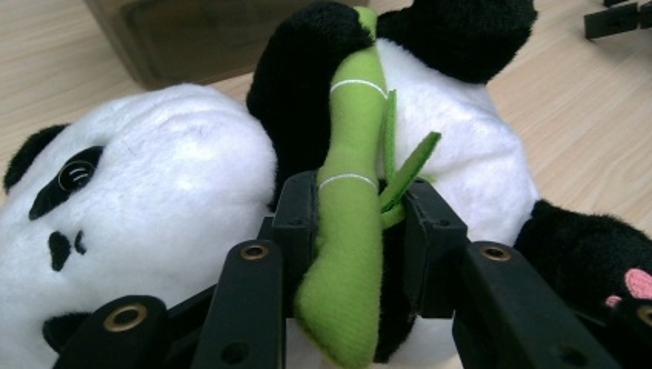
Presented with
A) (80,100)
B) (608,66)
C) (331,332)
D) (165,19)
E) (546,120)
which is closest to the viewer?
(331,332)

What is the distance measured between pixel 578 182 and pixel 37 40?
43.0cm

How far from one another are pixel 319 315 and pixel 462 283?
3.2cm

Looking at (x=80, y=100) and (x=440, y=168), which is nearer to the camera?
(x=440, y=168)

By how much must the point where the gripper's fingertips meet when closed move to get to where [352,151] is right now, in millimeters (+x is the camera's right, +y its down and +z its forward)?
(-2, -17, -16)

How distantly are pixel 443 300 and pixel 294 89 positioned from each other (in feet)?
0.289

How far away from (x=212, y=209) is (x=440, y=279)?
60mm

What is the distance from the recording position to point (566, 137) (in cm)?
26.8

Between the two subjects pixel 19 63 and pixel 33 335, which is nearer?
pixel 33 335

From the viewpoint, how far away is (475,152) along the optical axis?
111 mm

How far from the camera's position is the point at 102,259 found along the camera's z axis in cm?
8.0

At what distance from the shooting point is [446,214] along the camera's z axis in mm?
80

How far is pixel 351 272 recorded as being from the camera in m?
0.075

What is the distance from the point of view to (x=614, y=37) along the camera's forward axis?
349mm

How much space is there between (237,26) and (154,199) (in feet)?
0.579

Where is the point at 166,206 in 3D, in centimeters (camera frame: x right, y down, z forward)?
(-4.3, 0.6, 9.0)

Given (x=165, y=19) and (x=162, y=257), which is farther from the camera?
(x=165, y=19)

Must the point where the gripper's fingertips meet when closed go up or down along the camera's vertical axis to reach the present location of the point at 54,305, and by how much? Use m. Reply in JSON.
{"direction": "down", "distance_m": 0.022}

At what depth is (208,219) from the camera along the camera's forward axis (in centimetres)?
8.9

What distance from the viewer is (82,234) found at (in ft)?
0.270

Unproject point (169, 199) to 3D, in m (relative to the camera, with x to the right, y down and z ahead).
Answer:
(-0.043, 0.004, 0.092)

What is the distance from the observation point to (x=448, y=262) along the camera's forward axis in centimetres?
7.5

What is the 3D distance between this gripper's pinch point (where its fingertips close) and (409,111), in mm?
41

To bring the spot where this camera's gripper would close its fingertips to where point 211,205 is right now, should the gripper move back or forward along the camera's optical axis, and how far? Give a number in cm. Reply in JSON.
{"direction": "back", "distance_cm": 2.4}

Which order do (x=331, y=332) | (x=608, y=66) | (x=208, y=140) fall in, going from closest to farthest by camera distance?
(x=331, y=332), (x=208, y=140), (x=608, y=66)

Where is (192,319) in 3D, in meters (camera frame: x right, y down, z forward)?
(-0.026, 0.026, 0.064)

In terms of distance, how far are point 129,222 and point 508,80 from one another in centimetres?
31.7
